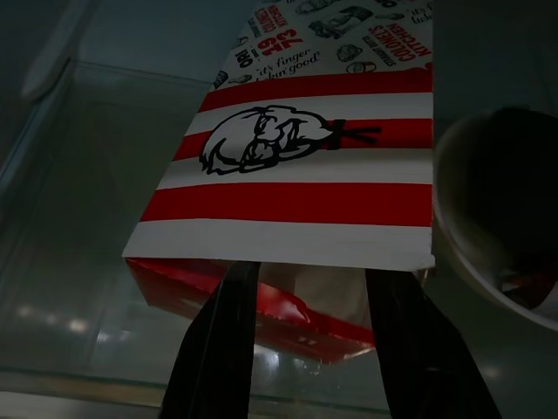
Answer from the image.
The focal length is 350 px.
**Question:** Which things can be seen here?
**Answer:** A striped food box, a round white container, a clear shelf and two dark gripper fingers.

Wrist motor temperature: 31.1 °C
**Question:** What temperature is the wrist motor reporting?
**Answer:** 31.1 °C

**Question:** How far away from the viewer does the surface at (367,264) sit, in centimetres?
**Answer:** 8.7 cm

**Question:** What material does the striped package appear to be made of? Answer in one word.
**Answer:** Cardboard

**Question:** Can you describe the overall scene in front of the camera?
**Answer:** A red and white striped cardboard box with a drawing of a bearded man's face sits on a clear, glass-like shelf in a dimly lit space. Two dark gripper fingers reach in from the bottom of the view, in front of the box. A round white container with something dark in it is partly visible on the right.

**Question:** I need to know which of the box at (296,165) and the surface at (34,113) is farther from the camera.
**Answer:** the surface at (34,113)

**Question:** Is the surface at (238,107) out past 7 cm from the camera? Return a boolean.
**Answer:** true

